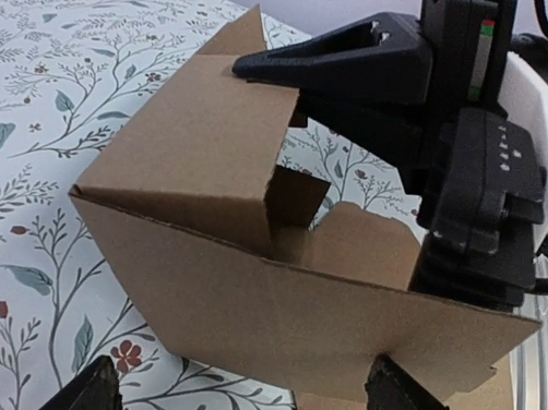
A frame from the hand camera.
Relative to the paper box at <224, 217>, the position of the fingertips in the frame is lower.
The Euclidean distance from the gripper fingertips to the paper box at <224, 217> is 4.6 centimeters.
